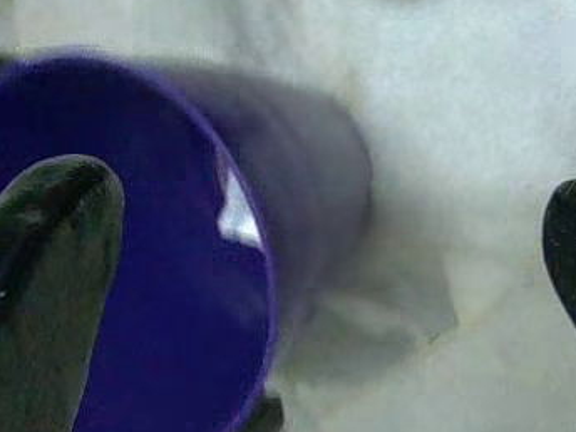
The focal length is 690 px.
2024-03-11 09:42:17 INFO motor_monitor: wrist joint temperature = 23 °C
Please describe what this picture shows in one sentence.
The picture shows a purple, open-topped round container on a pale surface, with dark gripper fingers visible at the left and right edges.
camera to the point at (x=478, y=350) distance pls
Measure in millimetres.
About 648 millimeters.
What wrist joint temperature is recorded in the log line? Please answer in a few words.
23 °C
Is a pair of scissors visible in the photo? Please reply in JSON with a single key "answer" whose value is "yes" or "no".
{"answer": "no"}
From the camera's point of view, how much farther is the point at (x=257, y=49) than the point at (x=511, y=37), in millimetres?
By about 98 millimeters.
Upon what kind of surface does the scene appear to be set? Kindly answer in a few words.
A pale, whitish surface
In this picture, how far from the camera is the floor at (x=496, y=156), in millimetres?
It's 602 millimeters away.
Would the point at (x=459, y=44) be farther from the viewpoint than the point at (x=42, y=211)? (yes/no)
Yes.
